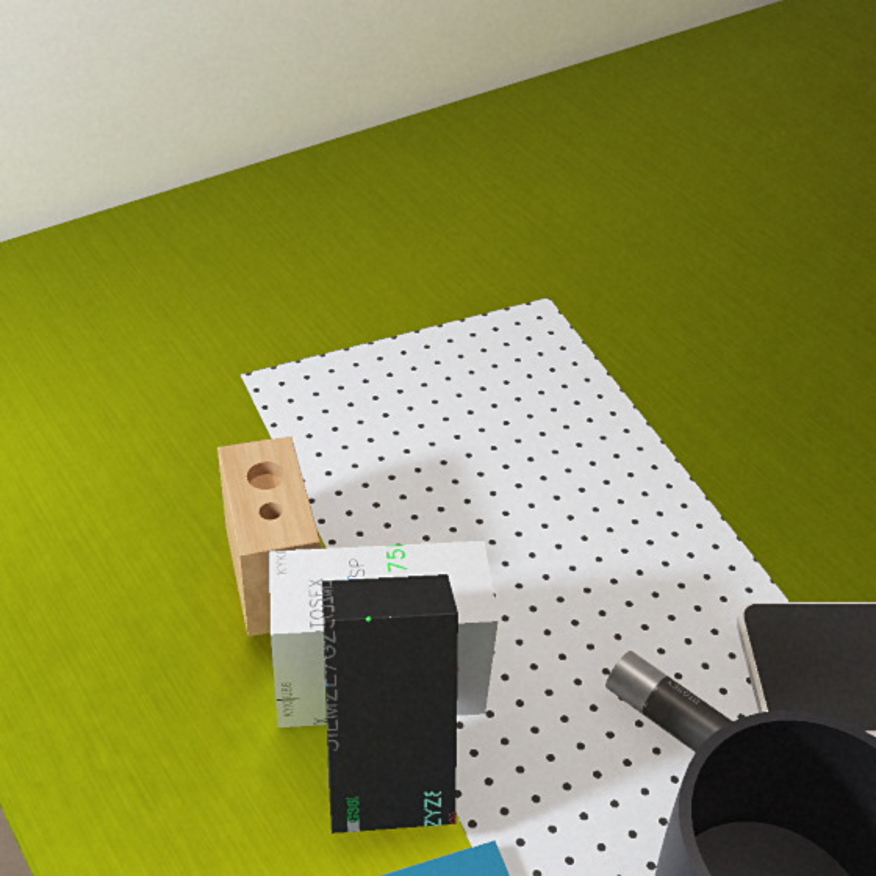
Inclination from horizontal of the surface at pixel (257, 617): 90 degrees
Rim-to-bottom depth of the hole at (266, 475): 0.9 centimetres
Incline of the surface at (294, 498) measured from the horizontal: 0 degrees
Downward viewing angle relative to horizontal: 45 degrees
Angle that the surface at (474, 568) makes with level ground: 0 degrees
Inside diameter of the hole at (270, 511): 1.1 centimetres
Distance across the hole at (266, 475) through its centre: 1.8 centimetres
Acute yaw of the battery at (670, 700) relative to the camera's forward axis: 51 degrees
